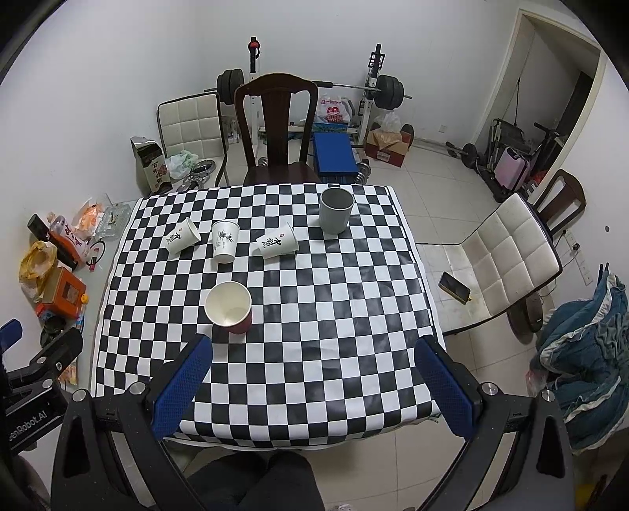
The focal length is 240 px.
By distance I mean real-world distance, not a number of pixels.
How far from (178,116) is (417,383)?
1.67m

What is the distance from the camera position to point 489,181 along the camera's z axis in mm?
2169

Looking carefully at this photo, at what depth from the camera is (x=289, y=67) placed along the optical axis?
166.3 centimetres

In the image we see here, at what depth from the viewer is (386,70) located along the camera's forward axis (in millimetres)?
1701

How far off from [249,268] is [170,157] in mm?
1124

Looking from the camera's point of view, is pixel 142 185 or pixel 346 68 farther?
pixel 346 68

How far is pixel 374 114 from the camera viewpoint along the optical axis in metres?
1.90

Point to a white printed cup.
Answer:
(225, 241)

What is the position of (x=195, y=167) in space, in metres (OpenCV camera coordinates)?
(-0.685, -0.571, 1.217)

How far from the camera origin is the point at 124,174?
859mm

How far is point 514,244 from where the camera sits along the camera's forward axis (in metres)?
0.75

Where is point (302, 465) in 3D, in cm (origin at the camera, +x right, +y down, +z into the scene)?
(-3.8, 69.1, 62.6)

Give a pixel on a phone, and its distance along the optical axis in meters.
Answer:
[455, 287], 0.930 meters

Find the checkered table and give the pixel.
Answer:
[334,354]

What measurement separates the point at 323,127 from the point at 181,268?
1784mm

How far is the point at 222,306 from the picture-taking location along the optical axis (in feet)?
1.42

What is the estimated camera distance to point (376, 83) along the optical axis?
1.60m

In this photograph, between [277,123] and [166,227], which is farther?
[277,123]

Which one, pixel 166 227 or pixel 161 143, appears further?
pixel 161 143

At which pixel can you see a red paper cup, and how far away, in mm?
(229, 307), 441 mm

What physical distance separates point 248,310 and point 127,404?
0.36m

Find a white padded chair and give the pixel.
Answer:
(507, 256)

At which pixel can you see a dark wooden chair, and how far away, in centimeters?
(277, 130), 113.3 centimeters
